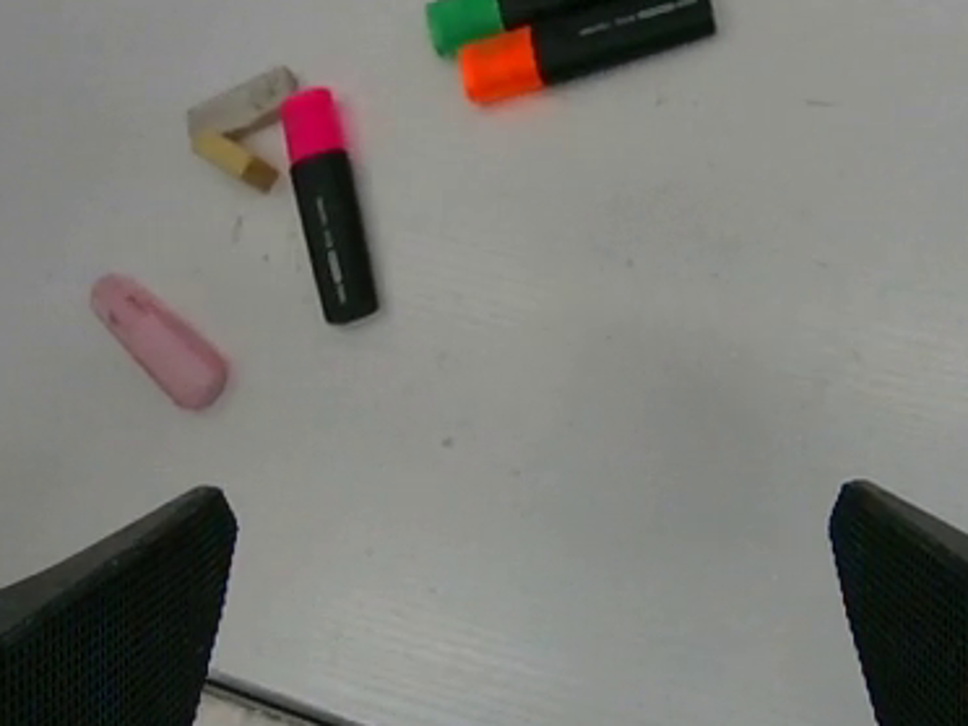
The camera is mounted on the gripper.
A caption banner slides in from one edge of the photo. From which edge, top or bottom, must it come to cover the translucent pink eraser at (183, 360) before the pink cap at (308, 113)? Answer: Bottom
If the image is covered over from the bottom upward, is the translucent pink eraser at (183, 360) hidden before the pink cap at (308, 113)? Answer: Yes
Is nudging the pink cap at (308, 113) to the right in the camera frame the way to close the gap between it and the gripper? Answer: Yes
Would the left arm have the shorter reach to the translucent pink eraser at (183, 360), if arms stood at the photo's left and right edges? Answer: Yes
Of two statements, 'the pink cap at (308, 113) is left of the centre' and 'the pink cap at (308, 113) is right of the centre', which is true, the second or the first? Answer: The first
